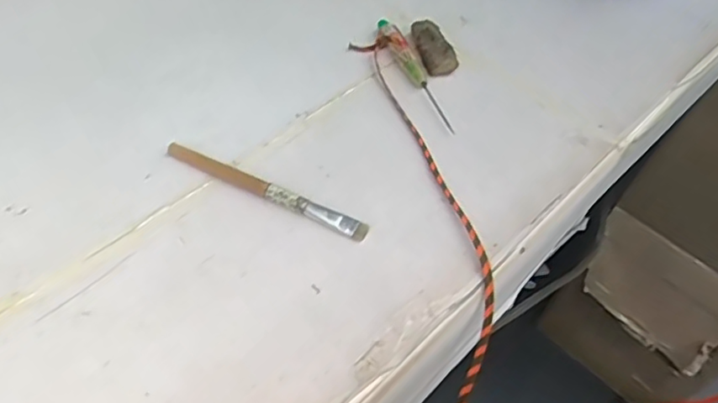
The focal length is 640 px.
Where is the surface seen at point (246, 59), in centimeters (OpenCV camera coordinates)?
(-8.0, -10.1, 45.3)

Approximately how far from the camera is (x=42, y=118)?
15.48 inches

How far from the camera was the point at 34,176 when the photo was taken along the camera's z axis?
1.201 feet

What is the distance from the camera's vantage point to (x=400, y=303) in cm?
32.5

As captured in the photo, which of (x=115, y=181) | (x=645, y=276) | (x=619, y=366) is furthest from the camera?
(x=619, y=366)

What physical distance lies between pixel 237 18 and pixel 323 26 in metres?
0.065

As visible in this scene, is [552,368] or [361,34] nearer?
[361,34]

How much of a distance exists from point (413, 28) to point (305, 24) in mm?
81

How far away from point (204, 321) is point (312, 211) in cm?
8.3

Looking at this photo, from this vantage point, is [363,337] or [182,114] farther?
[182,114]

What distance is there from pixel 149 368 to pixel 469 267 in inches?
6.60

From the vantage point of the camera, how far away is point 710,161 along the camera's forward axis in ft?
2.444

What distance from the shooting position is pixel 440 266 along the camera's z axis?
335mm

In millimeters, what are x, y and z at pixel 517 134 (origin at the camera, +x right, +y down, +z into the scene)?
(100, -42, 404)

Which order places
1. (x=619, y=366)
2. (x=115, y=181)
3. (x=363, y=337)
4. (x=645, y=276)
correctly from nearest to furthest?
(x=363, y=337) → (x=115, y=181) → (x=645, y=276) → (x=619, y=366)

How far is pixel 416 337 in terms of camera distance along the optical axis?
12.27 inches

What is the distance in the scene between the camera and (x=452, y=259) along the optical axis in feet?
1.112

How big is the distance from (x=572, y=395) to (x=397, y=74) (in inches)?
34.30

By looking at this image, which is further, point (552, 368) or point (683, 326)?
point (552, 368)

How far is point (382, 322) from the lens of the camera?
0.319 m

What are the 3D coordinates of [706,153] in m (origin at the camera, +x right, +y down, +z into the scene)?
(0.397, -0.055, 0.728)

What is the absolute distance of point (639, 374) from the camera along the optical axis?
3.343 ft

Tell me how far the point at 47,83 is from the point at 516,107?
0.306m
